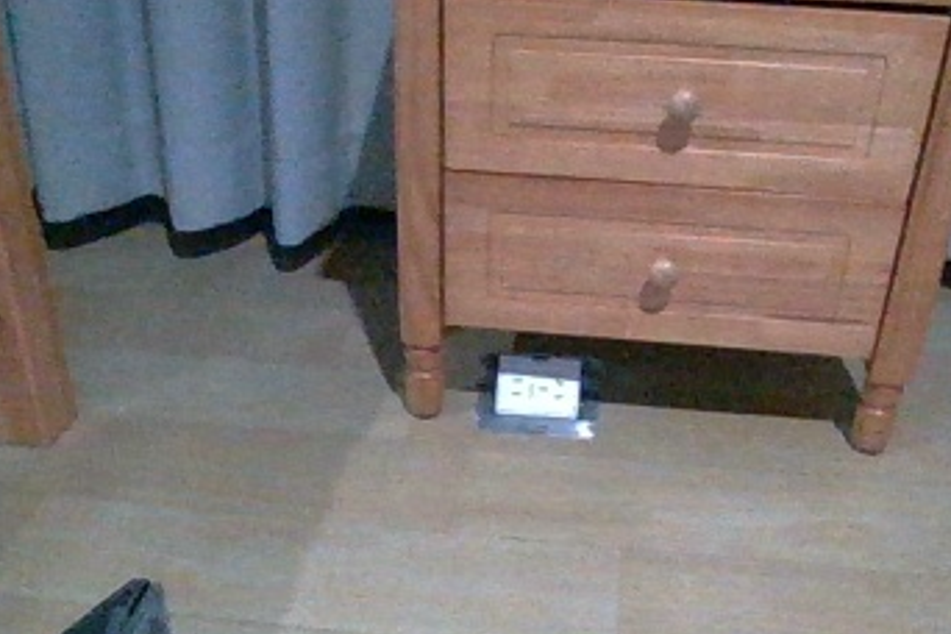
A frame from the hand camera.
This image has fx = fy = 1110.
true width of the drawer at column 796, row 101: 137 millimeters.
